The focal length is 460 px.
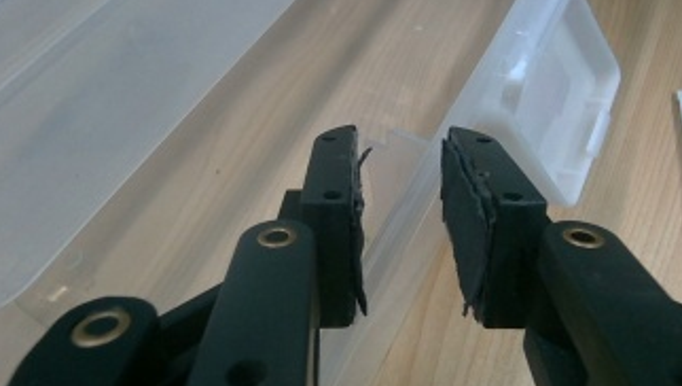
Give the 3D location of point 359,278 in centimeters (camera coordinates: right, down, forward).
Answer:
(0.4, 1.6, 8.7)

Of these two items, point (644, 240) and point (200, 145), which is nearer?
point (644, 240)

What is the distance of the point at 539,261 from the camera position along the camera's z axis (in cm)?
7.7

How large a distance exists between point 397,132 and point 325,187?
147 millimetres

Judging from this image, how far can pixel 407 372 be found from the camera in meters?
0.177

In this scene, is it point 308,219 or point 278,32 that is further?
point 278,32

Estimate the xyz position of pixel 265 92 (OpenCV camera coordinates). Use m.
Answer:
(-0.042, -0.057, 0.259)

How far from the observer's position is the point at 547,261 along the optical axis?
0.072 meters

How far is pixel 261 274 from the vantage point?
2.73 inches

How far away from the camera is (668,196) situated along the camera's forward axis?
7.82 inches

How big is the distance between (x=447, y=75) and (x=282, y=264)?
206 millimetres

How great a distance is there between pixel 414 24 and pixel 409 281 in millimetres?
161

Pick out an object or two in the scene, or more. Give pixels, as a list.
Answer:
- clear box (134, 111)
- latch (564, 98)

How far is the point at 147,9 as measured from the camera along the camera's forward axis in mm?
308

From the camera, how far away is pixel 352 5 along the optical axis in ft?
0.946

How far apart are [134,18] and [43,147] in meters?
0.105

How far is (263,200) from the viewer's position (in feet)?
0.735

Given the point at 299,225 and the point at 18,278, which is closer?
the point at 299,225
